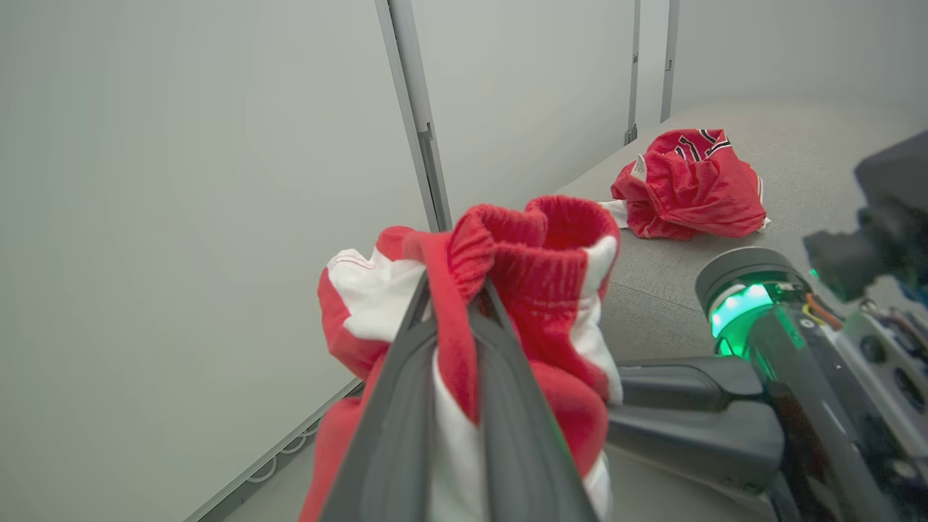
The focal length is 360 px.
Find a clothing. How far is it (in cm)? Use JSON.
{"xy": [691, 191], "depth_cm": 41.0}
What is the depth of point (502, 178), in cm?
95.1
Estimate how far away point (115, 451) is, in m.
0.457
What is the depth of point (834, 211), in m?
0.437
